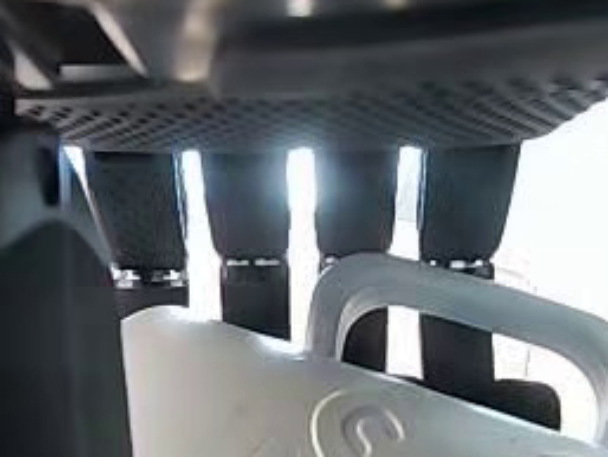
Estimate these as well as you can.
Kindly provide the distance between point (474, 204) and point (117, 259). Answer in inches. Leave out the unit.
2
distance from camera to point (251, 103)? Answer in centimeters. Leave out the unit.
7
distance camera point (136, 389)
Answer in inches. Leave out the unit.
3
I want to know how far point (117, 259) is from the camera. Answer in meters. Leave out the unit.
0.12
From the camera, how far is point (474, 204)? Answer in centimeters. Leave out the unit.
12
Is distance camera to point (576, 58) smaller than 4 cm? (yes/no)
no
